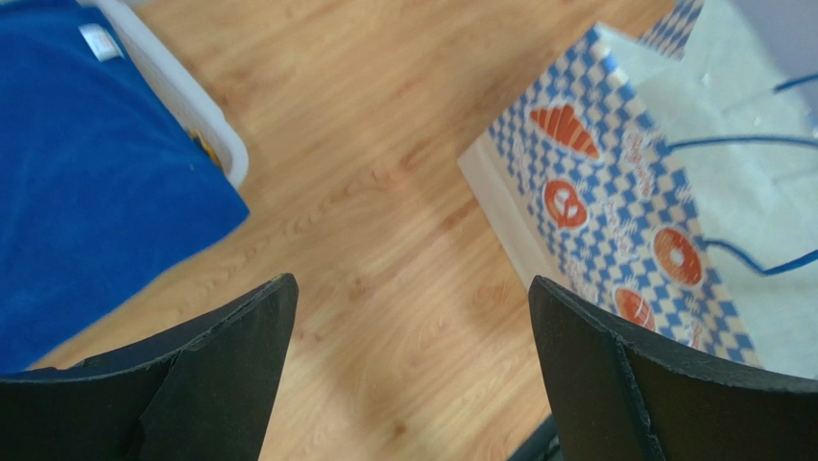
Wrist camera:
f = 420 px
Input: Advance the TCP 8 centimeters along its approach direction: would it remain short of the bag at (637, 172)? (Y/N)
Output: Y
Input: How far is the blue cloth at (120, 201) from the end effector fingertips? No need to be exact.
Output: Roughly 31 centimeters
Input: Determine the left-right offset of the bag at (637, 172) from the fingertips. No need to be exact.
Output: 17 centimeters to the right
